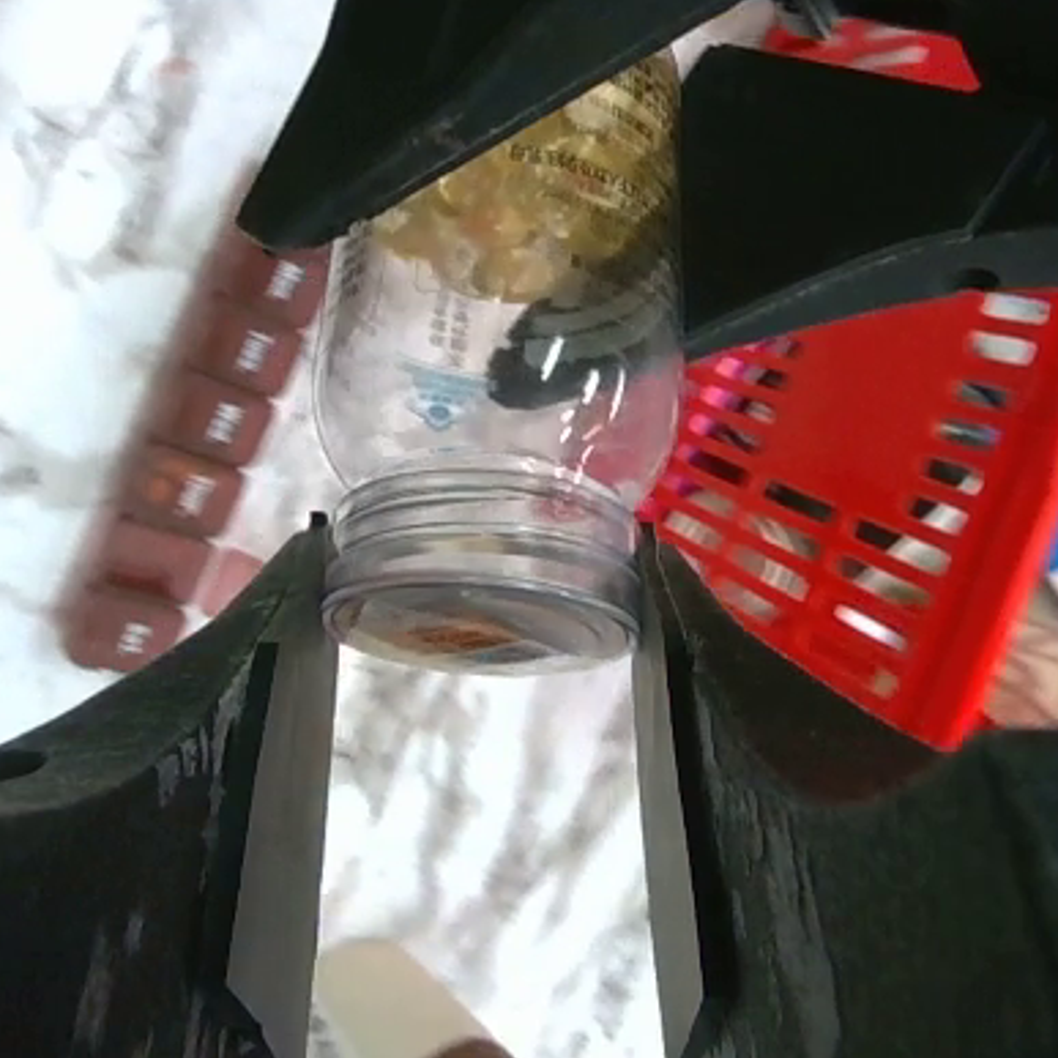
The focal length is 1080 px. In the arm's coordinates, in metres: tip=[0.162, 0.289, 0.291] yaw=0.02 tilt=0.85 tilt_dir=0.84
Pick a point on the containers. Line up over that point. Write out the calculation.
Containers: at (211, 427)
Spot straight below the gripper: (488, 560)
Error right in the image ≈ 0.059 m, after correcting for the viewing angle (in raw pixels, the point is left of the landing spot)
Error up in the image ≈ -0.053 m, after correcting for the viewing angle (in raw pixels, the point is above the landing spot)
Image right, in the arm's axes = (cos(yaw), sin(yaw)) = (cos(0.02), sin(0.02)) = (1.000, 0.020)
Image up, in the arm's axes = (-sin(yaw), cos(yaw)) = (-0.020, 1.000)
Move = error right * image right + error up * image up = 0.059 * (1.000, 0.020) + (-0.053) * (-0.020, 1.000) = (0.060, -0.052) m
New position = tip + move = (0.162, 0.289) + (0.060, -0.052) = (0.222, 0.237) m
Length of the move = sqrt(0.060^2 + (-0.052)^2) = 0.079 m
Already lined up (within 0.02 m)? 0.079 >= 0.02, so no
